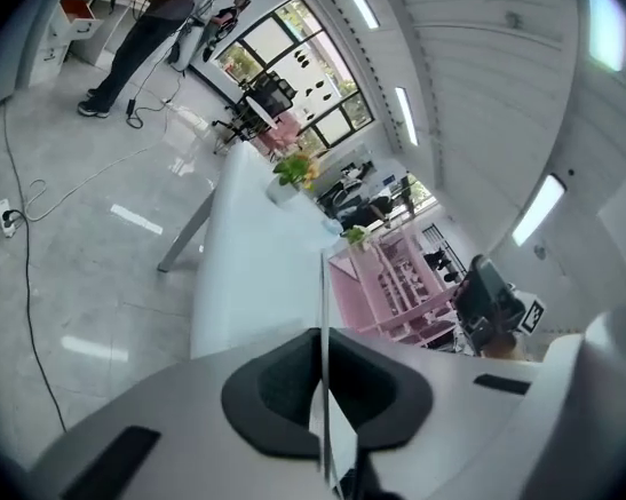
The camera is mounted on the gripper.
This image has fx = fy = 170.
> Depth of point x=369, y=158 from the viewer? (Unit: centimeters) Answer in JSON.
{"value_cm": 431.2}
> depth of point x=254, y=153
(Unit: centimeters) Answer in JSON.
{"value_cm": 51.1}
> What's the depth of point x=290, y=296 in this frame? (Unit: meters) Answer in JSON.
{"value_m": 0.315}
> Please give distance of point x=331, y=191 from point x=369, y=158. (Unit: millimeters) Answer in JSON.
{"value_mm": 1516}
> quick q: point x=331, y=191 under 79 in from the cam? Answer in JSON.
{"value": false}
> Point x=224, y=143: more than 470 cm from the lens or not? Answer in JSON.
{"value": false}
